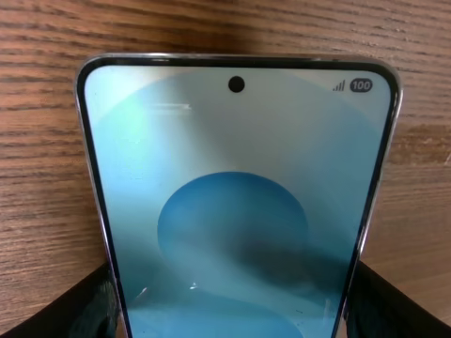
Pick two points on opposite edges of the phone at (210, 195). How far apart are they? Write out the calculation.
Actual size ≈ 6.6 cm
Edge pixels: (95, 195), (374, 195)
Apparent size = 374 − 95 = 279 px
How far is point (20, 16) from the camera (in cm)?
6.1
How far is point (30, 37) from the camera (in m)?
0.063
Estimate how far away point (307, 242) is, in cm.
7.7
